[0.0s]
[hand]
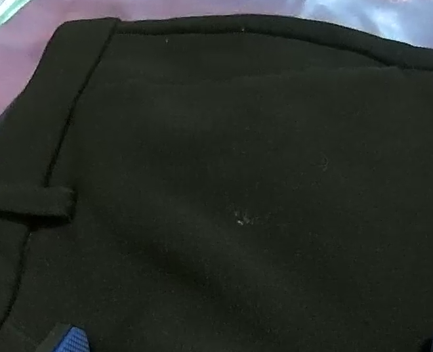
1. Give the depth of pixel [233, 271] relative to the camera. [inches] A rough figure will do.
5
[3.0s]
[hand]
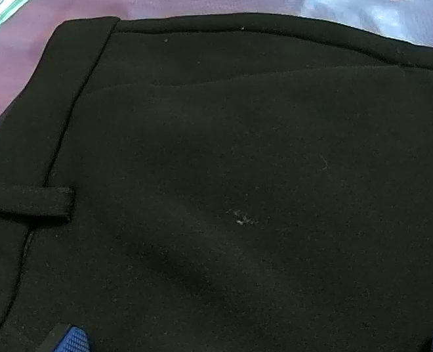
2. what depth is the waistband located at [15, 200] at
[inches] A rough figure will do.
5
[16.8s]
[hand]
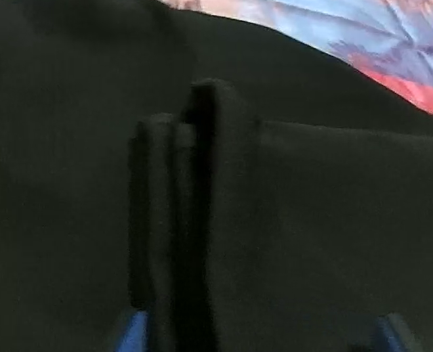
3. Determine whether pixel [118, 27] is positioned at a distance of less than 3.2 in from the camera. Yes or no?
No.
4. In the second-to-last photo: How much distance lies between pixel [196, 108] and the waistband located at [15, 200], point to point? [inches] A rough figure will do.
3
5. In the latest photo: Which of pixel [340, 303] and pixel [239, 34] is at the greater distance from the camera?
pixel [239, 34]
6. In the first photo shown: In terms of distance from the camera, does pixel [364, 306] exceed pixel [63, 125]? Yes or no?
No.
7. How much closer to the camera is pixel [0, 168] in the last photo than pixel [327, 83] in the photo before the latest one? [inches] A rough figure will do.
1
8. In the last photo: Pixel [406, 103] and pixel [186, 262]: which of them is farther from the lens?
pixel [406, 103]
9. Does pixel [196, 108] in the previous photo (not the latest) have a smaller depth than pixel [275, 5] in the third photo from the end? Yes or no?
Yes.
